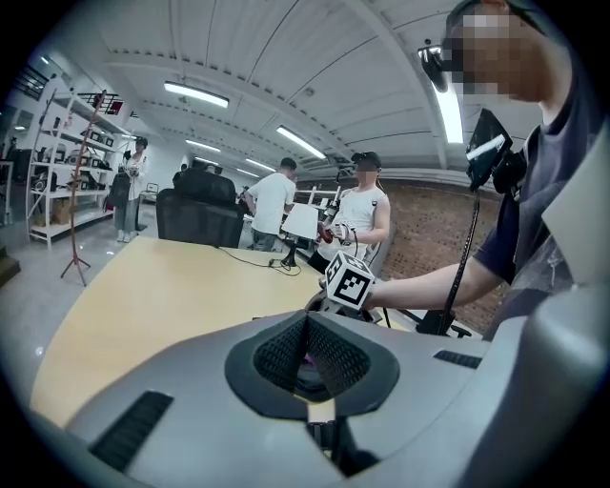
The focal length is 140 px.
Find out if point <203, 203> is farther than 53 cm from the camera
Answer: Yes
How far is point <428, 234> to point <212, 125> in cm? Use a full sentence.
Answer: The real-world distance between point <428, 234> and point <212, 125> is approximately 548 cm.
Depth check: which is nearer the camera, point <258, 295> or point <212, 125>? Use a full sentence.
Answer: Between point <258, 295> and point <212, 125>, the one more in the foreground is point <258, 295>.
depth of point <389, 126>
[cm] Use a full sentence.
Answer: Judging by eye, point <389, 126> is 174 cm from the camera.
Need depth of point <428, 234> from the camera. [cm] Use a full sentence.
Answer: In camera coordinates, point <428, 234> has a depth of 216 cm.
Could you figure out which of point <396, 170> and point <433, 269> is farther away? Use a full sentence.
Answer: Between point <396, 170> and point <433, 269>, the greater distance from the camera belongs to point <396, 170>.
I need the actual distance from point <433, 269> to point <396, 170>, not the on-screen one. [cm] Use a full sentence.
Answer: The estimated distance from point <396, 170> to point <433, 269> is 202 cm.
